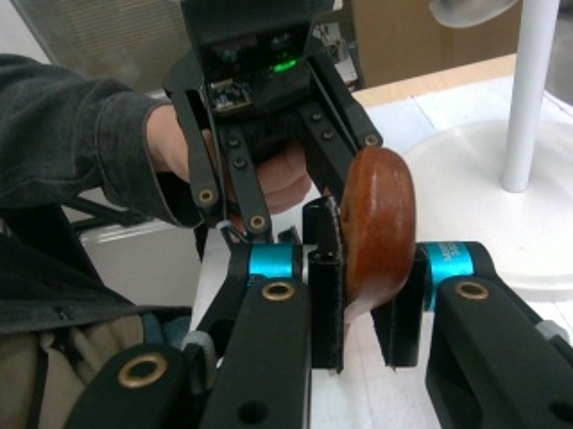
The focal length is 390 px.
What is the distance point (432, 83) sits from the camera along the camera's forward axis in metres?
0.517

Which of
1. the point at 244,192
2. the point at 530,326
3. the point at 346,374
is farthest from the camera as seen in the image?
the point at 346,374

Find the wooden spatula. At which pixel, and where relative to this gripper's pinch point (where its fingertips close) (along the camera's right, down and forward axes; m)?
(375, 235), offset (0.002, -0.002, -0.035)

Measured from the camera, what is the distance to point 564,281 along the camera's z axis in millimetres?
230

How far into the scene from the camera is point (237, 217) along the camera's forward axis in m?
0.169

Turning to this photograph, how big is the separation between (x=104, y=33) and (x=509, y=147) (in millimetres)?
2764

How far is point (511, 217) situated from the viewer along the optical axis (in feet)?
0.913

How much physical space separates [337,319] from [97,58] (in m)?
2.941

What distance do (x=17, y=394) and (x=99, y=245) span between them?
139.2 centimetres

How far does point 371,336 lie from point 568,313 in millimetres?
120

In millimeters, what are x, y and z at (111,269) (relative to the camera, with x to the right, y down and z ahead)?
(-626, 197, 1437)

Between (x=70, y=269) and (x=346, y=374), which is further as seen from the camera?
(x=70, y=269)

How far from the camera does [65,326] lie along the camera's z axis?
339mm

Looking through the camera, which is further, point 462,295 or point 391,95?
point 391,95

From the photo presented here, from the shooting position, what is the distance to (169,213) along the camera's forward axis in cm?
31.7

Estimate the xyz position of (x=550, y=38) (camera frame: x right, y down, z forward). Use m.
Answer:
(0.158, -0.106, 0.222)

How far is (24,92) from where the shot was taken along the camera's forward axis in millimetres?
329

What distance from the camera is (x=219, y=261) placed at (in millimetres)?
344
